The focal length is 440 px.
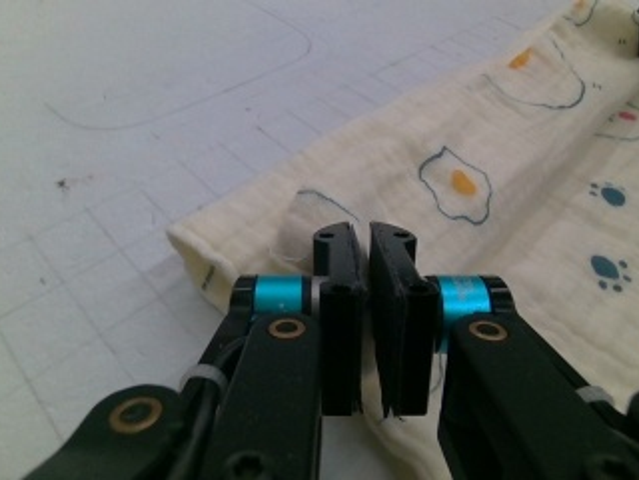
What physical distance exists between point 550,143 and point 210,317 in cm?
16.8

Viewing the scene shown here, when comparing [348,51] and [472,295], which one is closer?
[472,295]

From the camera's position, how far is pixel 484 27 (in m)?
0.297

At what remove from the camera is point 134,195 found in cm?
16.2

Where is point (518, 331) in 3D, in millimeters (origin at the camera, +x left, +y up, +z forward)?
(-33, -15, 71)

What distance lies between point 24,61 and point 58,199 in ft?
0.343

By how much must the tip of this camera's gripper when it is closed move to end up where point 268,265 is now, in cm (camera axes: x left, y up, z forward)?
(2.4, 0.0, 1.1)

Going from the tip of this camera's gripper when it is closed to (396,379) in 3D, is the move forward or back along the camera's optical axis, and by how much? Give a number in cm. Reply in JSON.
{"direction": "back", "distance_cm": 3.3}

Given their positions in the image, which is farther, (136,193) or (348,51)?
(348,51)

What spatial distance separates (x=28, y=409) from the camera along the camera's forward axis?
0.110 meters

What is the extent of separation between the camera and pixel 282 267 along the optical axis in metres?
0.126

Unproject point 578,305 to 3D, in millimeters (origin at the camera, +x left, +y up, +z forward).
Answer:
(-90, -23, 150)

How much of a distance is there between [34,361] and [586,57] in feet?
0.944

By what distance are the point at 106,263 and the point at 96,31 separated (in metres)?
0.166

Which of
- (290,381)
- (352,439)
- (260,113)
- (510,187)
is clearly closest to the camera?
(290,381)

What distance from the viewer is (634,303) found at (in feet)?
0.502

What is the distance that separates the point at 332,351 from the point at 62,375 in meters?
0.082

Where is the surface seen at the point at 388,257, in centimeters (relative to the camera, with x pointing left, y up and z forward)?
(-1.4, -0.3, 9.0)

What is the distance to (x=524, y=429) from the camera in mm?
51

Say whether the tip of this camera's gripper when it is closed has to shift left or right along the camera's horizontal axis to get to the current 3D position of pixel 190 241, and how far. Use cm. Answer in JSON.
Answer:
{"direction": "left", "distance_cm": 4.6}

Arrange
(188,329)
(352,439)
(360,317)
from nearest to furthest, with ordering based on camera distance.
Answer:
1. (360,317)
2. (352,439)
3. (188,329)

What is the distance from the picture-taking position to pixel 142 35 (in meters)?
0.240

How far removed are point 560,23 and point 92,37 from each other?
10.24 inches

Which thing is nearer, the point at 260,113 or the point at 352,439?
the point at 352,439

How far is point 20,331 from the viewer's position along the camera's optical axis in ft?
0.404

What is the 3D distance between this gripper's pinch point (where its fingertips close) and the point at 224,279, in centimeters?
3.5

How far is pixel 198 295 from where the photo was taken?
0.424 feet
